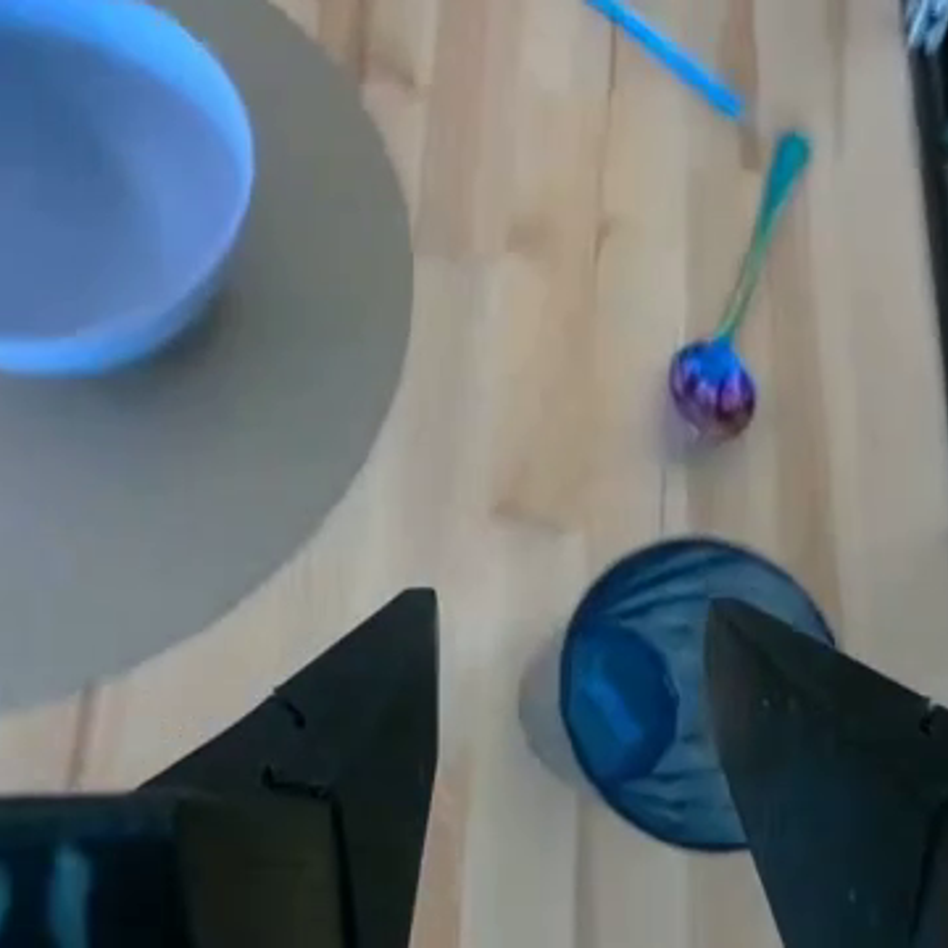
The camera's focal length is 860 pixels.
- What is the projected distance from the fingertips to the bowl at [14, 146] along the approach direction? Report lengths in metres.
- 0.274 metres
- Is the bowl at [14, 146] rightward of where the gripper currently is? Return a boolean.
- false
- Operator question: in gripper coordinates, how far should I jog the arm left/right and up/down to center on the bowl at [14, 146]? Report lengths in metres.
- 0.212 metres to the left, 0.066 metres up
